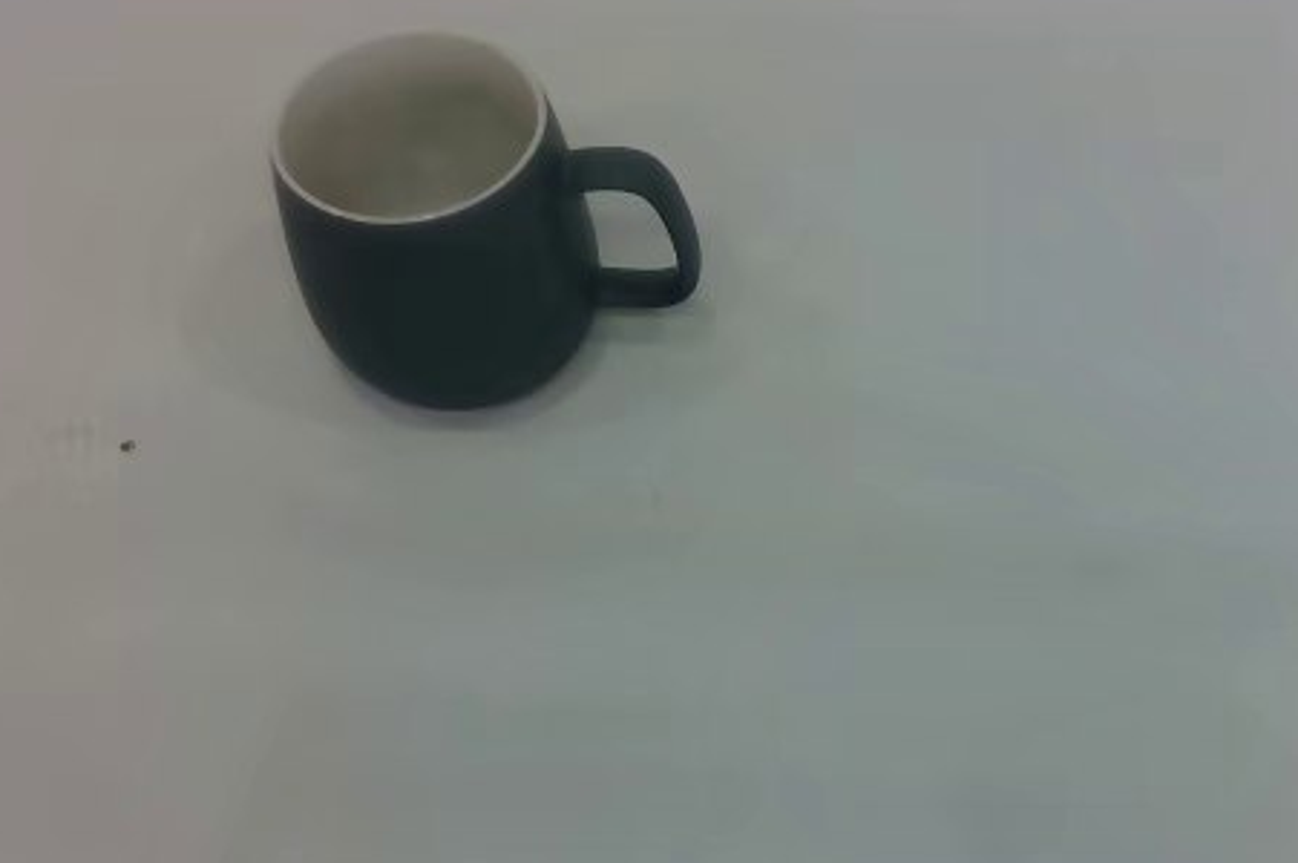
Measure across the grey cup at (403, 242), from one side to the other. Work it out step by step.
Actual span ≈ 9.4 cm
Opposite edges: (305, 302), (565, 143)
Span in the image = sqrt((565 - 305)^2 + (302 - 143)^2) = 305 px
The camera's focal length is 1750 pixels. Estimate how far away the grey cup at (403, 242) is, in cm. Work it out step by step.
Depth = focal length * actual span / span in the image = 1750 * 9.4 / 305 = 53.9 cm
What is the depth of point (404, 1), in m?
0.648
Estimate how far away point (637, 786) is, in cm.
50.5
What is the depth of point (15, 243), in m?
0.595
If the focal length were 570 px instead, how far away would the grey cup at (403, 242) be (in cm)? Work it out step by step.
Depth = focal length * actual span / span in the image = 570 * 9.4 / 305 = 17.6 cm
